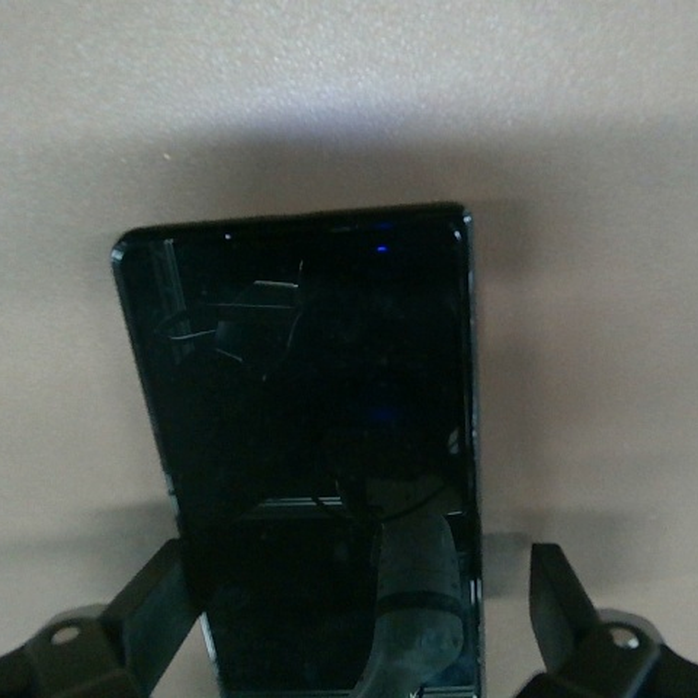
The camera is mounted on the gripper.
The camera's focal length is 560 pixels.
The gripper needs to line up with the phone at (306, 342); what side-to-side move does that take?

Left 0.010 m.

